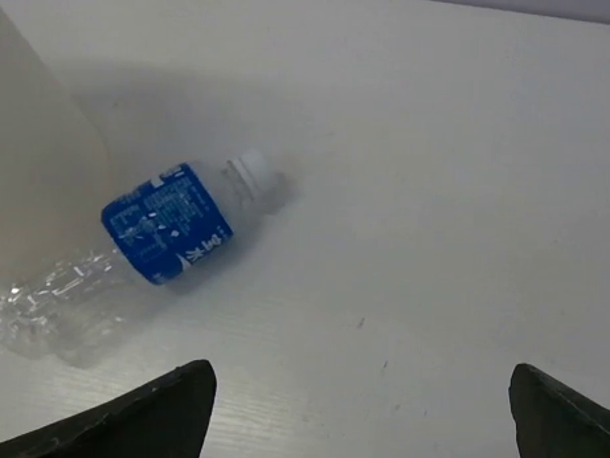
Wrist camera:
1. If the image were cropped to keep only x < width / 2, would the blue label near (166,225) be cut out?
(A) yes
(B) no
B
2. Cutting a strip off one side of this photo to lose the blue label near (166,225) but keep the bottle near (64,311), which side should I cut, right or left?
(A) left
(B) right
B
